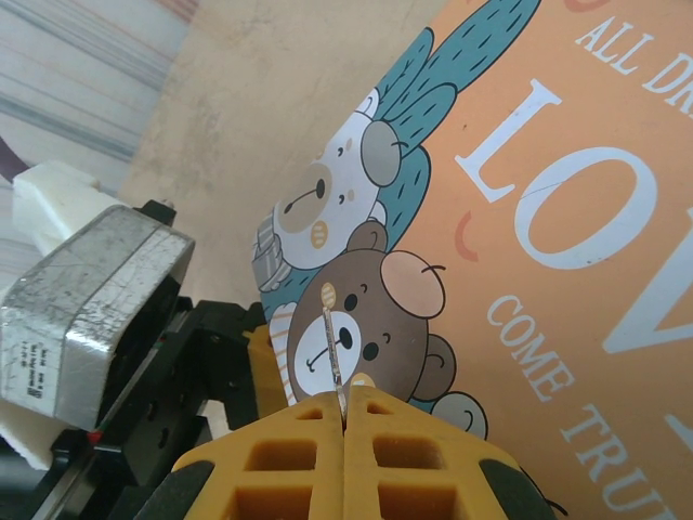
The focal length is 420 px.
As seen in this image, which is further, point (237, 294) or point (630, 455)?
point (237, 294)

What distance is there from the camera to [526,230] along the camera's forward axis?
86 millimetres

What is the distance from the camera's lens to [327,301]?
0.123 metres

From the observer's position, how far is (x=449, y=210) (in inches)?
3.97

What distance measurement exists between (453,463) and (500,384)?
0.023 m

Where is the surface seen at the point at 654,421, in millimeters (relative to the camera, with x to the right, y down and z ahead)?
(45, 24, 62)

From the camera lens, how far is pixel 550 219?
0.271 feet

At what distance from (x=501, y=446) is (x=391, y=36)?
0.783 ft

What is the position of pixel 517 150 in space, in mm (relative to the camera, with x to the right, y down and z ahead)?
(37, -24, 91)

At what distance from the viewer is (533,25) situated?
0.097 metres

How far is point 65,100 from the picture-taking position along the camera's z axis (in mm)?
565

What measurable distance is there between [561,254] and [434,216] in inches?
1.27

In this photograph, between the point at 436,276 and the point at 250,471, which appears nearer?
the point at 250,471

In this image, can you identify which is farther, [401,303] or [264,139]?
[264,139]

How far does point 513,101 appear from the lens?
0.095m

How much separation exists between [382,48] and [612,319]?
229 millimetres

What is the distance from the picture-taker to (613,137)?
77mm
